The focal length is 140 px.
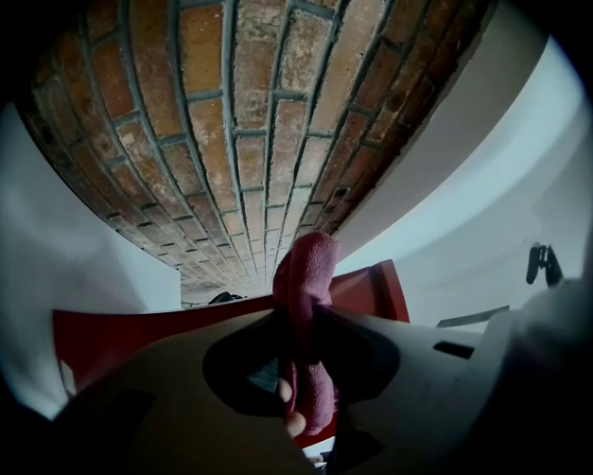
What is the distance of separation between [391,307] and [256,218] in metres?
0.346

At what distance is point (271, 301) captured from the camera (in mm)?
131

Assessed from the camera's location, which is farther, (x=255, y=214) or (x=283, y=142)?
(x=255, y=214)

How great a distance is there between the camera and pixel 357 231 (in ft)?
1.306

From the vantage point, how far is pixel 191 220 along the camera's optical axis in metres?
0.301

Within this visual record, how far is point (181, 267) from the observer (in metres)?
0.519

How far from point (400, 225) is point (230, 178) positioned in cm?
38.9

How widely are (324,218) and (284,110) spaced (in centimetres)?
34.8

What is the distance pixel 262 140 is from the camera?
0.192 metres

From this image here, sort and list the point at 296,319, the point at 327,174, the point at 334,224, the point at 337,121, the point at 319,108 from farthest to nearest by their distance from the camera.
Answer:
the point at 334,224
the point at 327,174
the point at 337,121
the point at 319,108
the point at 296,319

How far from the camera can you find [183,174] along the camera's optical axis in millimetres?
193

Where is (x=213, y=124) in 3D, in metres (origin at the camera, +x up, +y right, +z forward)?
(0.152, -0.112, 0.146)

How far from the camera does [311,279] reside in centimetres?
9.2

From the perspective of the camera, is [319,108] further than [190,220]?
No

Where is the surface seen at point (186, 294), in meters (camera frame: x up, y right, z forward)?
(-0.519, -0.995, 1.058)

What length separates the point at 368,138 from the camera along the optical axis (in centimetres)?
22.3

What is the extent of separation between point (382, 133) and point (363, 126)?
52 millimetres

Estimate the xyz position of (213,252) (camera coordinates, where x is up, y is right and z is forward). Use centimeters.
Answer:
(-5.3, -30.3, 47.6)

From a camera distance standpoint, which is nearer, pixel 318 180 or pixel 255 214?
pixel 318 180

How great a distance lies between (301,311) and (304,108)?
241 millimetres

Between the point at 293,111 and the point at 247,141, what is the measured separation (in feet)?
0.265

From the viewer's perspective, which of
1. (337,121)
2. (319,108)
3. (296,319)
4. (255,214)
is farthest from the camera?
(255,214)

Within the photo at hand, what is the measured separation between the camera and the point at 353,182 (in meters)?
0.333
